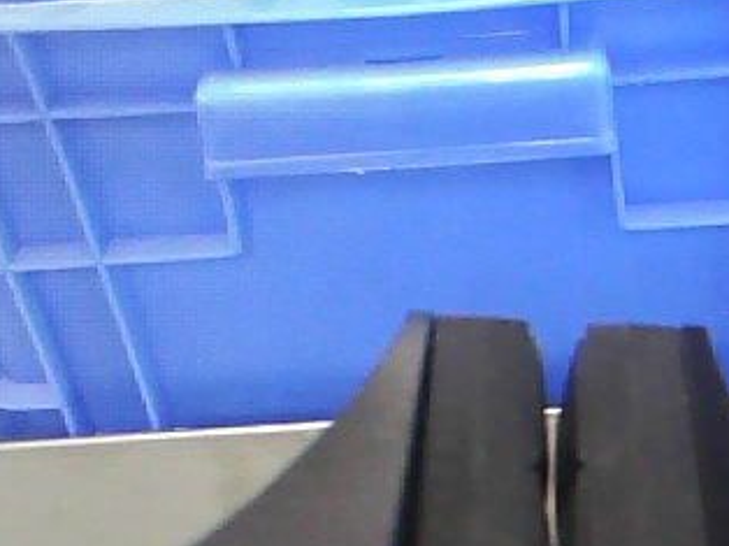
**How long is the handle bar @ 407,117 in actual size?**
4.0 in

